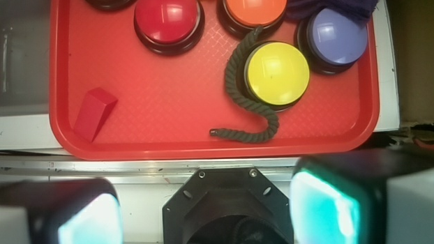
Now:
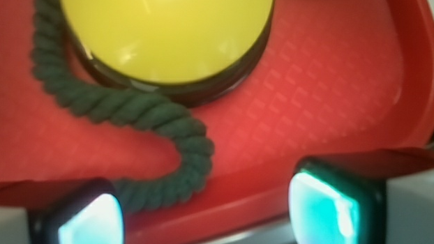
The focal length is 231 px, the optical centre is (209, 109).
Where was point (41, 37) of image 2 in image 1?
[230, 79]
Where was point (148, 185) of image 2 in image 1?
[253, 134]
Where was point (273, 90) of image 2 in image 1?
[301, 112]
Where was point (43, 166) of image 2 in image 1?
[215, 120]
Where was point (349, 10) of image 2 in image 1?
[339, 87]
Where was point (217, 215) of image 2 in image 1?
[273, 149]
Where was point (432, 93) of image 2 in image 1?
[367, 127]
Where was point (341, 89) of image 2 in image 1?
[328, 117]
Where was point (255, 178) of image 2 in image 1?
[287, 141]
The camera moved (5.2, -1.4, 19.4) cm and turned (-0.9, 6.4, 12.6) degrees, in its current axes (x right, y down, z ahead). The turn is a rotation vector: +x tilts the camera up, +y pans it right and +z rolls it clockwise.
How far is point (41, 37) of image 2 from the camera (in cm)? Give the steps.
Match in image 1: (230, 79)
Lens distortion: too large to triangulate
Estimated depth ≈ 8.6 cm
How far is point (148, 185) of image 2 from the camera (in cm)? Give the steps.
Match in image 1: (253, 134)
Lens distortion: small
Without the rotation = (253, 134) rotated by (0.9, -6.4, -12.6) degrees = (231, 123)
Shift in x = 231 − 148 = 83 px
Pixels from centre = 231 − 209 = 22 px
Depth = (focal length × move right − pixels from centre × move ahead) ÷ shift = (231 × 5.2 − 22 × 19.4) ÷ 83 = (1201.2 − 426.8) ÷ 83 = 774.4 ÷ 83 = 9.3 cm
